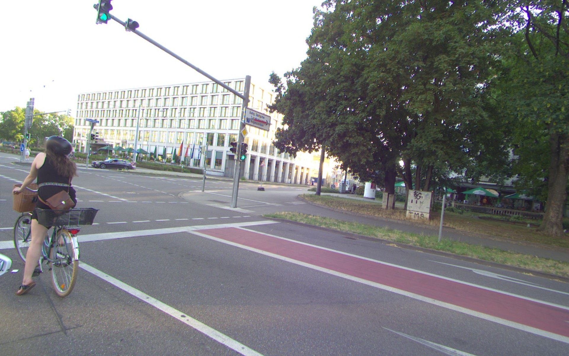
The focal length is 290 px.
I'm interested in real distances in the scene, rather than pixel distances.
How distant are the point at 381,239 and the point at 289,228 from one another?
325 cm

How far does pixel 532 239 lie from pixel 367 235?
8535mm

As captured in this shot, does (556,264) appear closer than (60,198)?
No

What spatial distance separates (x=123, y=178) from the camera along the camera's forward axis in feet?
74.5

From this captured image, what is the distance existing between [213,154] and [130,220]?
6660 cm

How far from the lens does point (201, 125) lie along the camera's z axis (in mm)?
75443

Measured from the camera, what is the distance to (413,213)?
15825 mm

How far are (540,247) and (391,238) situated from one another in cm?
723

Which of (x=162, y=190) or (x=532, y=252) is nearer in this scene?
(x=532, y=252)

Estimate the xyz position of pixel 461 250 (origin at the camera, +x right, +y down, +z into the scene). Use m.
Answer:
(5.55, 1.97, 9.23)

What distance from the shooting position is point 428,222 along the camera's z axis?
1526 cm

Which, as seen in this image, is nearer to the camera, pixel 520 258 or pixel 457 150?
pixel 520 258

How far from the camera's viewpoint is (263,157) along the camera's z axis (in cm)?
7690

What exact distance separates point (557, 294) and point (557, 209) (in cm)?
1101

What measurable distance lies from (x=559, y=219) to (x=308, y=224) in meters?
12.6

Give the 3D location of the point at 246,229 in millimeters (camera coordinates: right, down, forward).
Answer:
(-1243, 1314, 9124)

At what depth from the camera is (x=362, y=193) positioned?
42204 millimetres

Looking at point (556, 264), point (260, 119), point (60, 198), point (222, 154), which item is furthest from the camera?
point (222, 154)

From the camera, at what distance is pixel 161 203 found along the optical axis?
13190mm

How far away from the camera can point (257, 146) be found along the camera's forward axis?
74.6m

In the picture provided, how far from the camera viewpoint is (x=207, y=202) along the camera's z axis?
15.7m

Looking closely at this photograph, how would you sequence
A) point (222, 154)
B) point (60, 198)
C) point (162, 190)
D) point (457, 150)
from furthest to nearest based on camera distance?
point (222, 154), point (162, 190), point (457, 150), point (60, 198)

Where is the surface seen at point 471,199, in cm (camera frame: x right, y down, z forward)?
(2575, 175, 4046)
